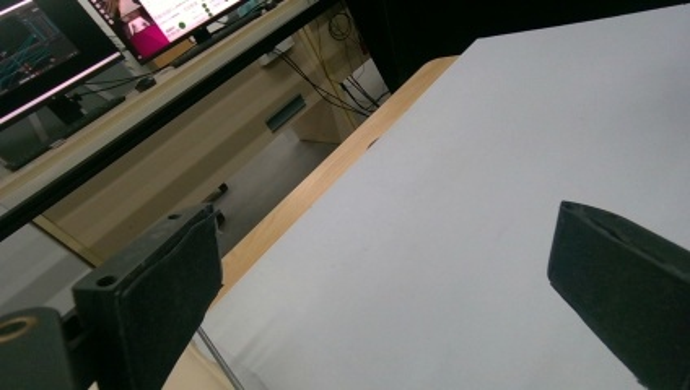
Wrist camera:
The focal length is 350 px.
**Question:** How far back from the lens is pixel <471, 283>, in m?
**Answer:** approx. 0.252 metres

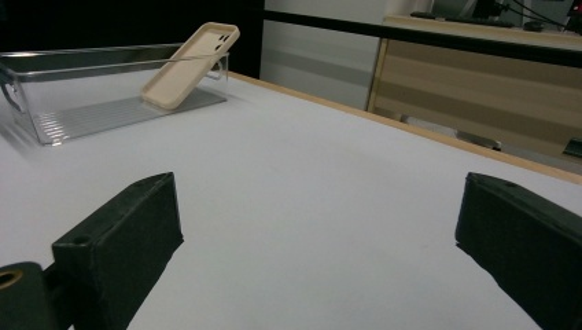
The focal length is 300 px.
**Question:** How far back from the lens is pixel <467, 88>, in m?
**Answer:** approx. 1.274 metres

